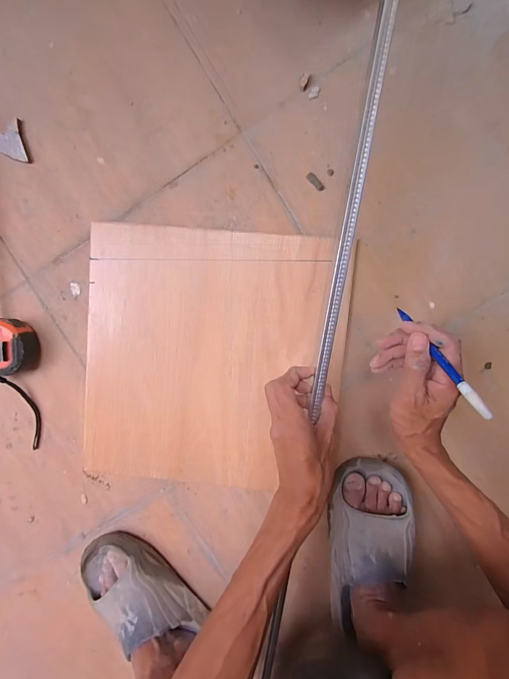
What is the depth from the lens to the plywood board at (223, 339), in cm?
51.0
